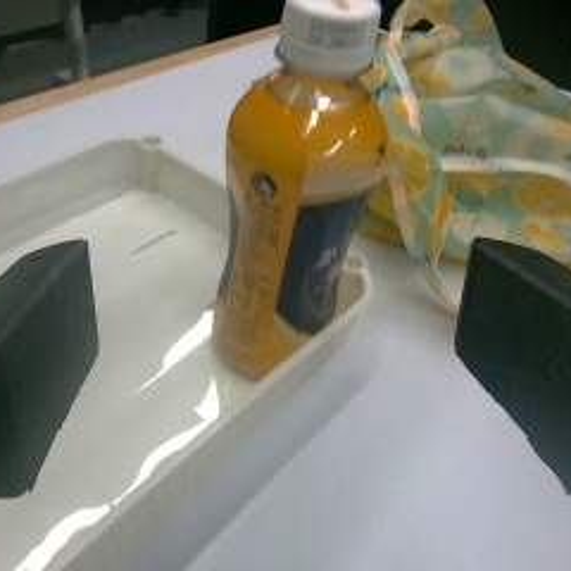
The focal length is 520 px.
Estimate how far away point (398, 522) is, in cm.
21.2
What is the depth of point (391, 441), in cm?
24.0
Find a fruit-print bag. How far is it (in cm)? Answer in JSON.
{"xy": [550, 177], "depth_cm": 30.4}
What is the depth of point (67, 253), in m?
0.095
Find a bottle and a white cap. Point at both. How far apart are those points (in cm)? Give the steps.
Bottle: at (305, 124), depth ≈ 16.9 cm
White cap: at (327, 27), depth ≈ 15.1 cm
Offset across the image ≈ 2.4 cm
Depth offset = 16.9 − 15.1 = 1.8 cm
Distance = √(offset across the image² + depth offset²) = √(2.4² + 1.8²) = 3.0 cm
